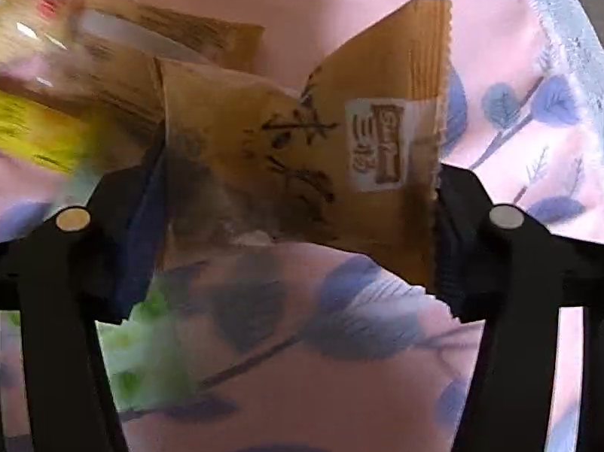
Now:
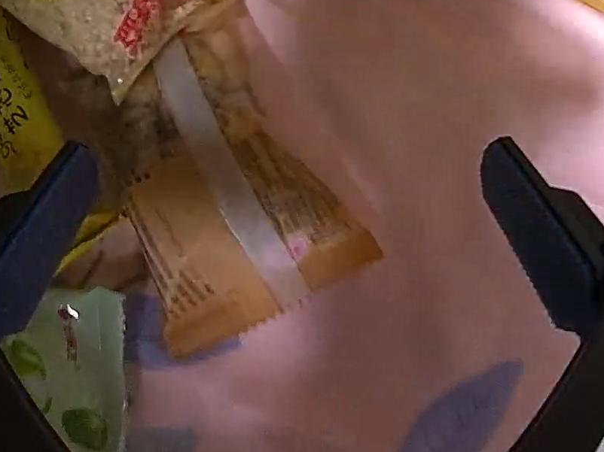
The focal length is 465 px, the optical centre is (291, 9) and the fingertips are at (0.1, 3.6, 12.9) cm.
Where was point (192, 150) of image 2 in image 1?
[124, 43]
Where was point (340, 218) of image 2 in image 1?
[226, 27]
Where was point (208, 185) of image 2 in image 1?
[144, 52]
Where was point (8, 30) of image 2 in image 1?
out of view
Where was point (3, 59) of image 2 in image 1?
out of view
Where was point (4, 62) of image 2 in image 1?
out of view
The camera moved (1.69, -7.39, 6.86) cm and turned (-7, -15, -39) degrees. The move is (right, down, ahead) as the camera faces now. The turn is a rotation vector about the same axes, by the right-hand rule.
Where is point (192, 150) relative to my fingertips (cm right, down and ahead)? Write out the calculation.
Match in image 1: (124, 43)
Lens distortion: small
Corrected for the turn = (124, 43) rotated by (7, 15, 39) degrees = (276, -79)
Disparity in y = -79 − 150 = -229 px
Pixels from centre = -79 − 9 = -88 px
Depth = (focal length × move down − pixels from centre × move ahead) ÷ disparity = (465 × (-7.39) − (-88) × 6.86) ÷ (-229) = (-3436.35 − (-603.68)) ÷ (-229) = -2832.67 ÷ (-229) = 12.4 cm
Right of the camera ≈ -2.8 cm
Down from the camera ≈ 4.0 cm
From the fingertips = (right, down, depth) − fingertips = (-2.8, 4.0, 12.4) − (0.1, 3.6, 12.9) = (-2.9, 0.4, -0.5) cm
Is that point where the fingertips would close? maybe
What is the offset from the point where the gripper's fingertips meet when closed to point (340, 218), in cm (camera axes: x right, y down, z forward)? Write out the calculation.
Match in image 1: (226, 27)
Lens distortion: significant, but it mostly cancels in the depth
Corrected for the turn = (226, 27) rotated by (7, 15, 39) degrees = (361, -31)
Disparity in y = -31 − 218 = -249 px
Pixels from centre = -31 − 9 = -40 px
Depth = (focal length × move down − pixels from centre × move ahead) ÷ disparity = (465 × (-7.39) − (-40) × 6.86) ÷ (-249) = (-3436.35 − (-274.4)) ÷ (-249) = -3161.95 ÷ (-249) = 12.7 cm
Right of the camera ≈ 1.5 cm
Down from the camera ≈ 6.2 cm
From the fingertips = (right, down, depth) − fingertips = (1.5, 6.2, 12.7) − (0.1, 3.6, 12.9) = (1.4, 2.6, -0.2) cm
Is that point where the fingertips would close? no
